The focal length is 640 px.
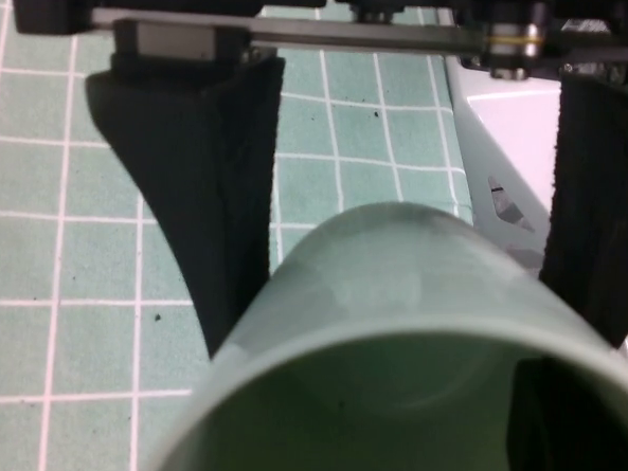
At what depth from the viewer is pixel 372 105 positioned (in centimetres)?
42.4

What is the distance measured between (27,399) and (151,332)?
0.062 meters

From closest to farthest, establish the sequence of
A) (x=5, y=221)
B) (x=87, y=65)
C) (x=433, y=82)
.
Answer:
(x=5, y=221) → (x=87, y=65) → (x=433, y=82)

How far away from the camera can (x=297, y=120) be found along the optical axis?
40.2 centimetres

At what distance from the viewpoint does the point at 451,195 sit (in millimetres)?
410

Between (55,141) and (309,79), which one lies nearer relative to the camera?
(55,141)

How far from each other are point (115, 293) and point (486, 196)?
11.17 inches

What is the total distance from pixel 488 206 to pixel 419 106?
10.4cm

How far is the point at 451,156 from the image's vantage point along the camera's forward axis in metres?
0.424

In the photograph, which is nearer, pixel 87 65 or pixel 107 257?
pixel 107 257

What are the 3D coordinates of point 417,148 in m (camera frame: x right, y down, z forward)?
(0.067, -0.056, 0.419)

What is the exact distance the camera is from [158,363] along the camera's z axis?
1.032 ft

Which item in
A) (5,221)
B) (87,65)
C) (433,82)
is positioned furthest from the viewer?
(433,82)

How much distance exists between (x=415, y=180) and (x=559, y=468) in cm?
33.7

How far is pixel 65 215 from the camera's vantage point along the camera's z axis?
335 millimetres

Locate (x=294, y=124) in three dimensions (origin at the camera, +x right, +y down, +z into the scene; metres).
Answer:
(-0.012, -0.069, 0.400)

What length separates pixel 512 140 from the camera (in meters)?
0.455

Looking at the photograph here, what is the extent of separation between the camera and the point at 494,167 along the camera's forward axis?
465 mm

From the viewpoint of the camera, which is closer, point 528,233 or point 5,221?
point 5,221

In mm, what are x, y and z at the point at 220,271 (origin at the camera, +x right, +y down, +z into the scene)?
(-15, 6, 105)

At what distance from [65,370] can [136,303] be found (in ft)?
0.149

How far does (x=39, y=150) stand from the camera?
0.348m
